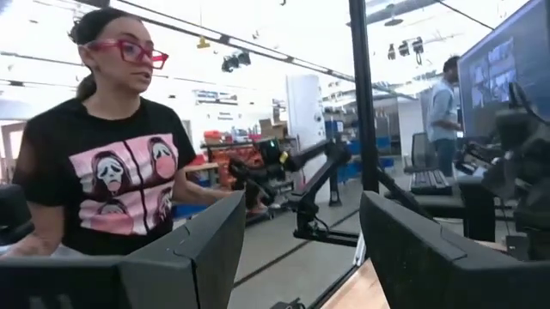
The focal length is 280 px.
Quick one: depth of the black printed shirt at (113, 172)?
0.64 m

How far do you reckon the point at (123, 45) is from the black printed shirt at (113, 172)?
0.29 m

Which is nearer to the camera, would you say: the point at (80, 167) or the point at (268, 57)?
the point at (80, 167)

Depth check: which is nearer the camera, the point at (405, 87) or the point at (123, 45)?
the point at (123, 45)

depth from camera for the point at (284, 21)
4.28 m

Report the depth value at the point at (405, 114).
4.41 m

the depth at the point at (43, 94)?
3.07 m

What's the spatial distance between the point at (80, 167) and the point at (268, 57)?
4.40 m

